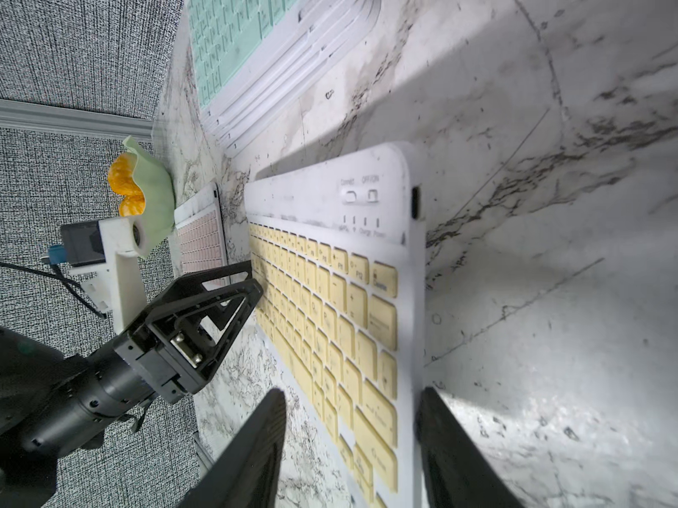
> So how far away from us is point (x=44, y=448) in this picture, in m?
The camera is 0.223 meters from point (x=44, y=448).
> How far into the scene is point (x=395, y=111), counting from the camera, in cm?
I'd estimate 15.6 centimeters.
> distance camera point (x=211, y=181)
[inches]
Estimated at 16.4 inches.
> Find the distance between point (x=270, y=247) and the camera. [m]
The depth is 0.228 meters.
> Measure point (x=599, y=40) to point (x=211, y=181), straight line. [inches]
I'd say 16.8 inches.
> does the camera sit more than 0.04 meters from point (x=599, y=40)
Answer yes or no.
Yes
